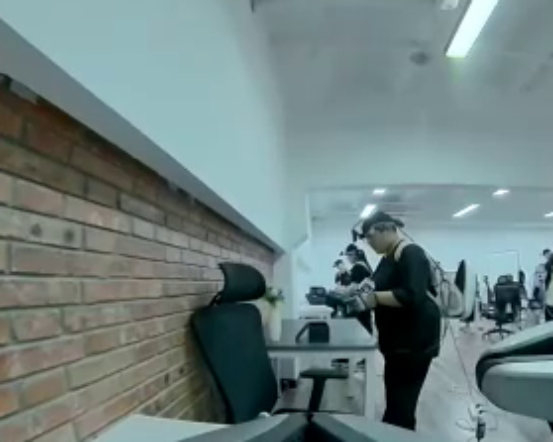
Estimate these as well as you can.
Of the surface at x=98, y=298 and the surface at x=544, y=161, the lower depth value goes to the surface at x=98, y=298.
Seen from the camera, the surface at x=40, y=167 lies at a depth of 0.54 m.
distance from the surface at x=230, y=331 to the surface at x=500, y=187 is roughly 3.58 m
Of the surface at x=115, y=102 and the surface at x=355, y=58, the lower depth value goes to the surface at x=115, y=102.
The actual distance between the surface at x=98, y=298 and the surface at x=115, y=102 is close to 0.45 m.
